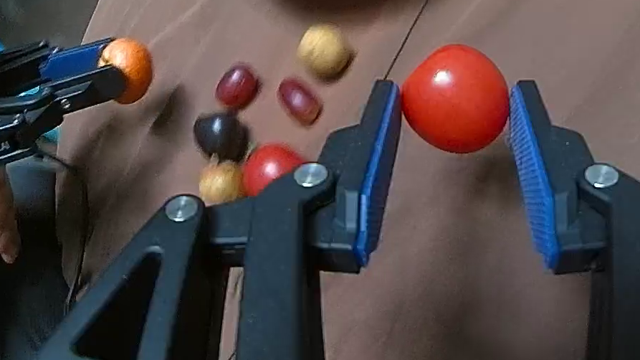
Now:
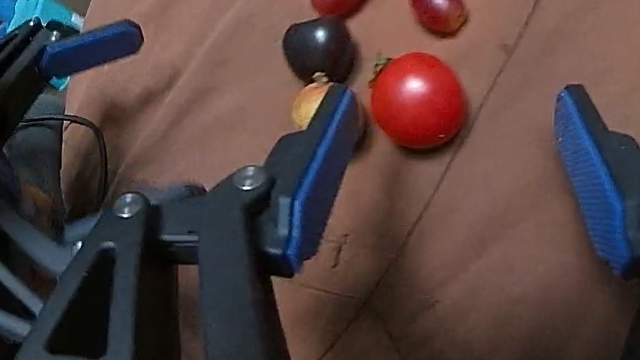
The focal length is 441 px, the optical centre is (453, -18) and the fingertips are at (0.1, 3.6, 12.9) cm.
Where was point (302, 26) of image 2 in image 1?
[203, 119]
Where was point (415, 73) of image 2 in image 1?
[271, 159]
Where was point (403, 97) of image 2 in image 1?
[261, 178]
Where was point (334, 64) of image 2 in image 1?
[228, 148]
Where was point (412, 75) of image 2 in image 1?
[269, 160]
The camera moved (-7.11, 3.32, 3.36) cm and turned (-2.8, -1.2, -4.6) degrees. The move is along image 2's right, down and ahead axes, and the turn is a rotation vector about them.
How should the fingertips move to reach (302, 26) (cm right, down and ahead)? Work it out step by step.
Match in image 1: (203, 119)
Lens distortion: too large to triangulate
Estimated depth: about 16.8 cm
Right of the camera: about -6.0 cm
Down from the camera: about 1.7 cm
Offset = (right, down, depth) - fingertips = (-6.0, 1.7, 16.8) - (0.1, 3.6, 12.9) = (-6.1, -1.9, 3.9) cm
Between the fingers? no
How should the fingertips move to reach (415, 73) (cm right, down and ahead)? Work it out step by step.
Match in image 1: (271, 159)
Lens distortion: too large to triangulate
Estimated depth: about 14.1 cm
Right of the camera = (x - centre x) * depth / focal length = (415 - 453) * 14.1 / 441 = -1.2 cm
Down from the camera = (y - centre y) * depth / focal length = (73 - (-18)) * 14.1 / 441 = 2.9 cm
Offset = (right, down, depth) - fingertips = (-1.2, 2.9, 14.1) - (0.1, 3.6, 12.9) = (-1.3, -0.7, 1.2) cm
Between the fingers? maybe
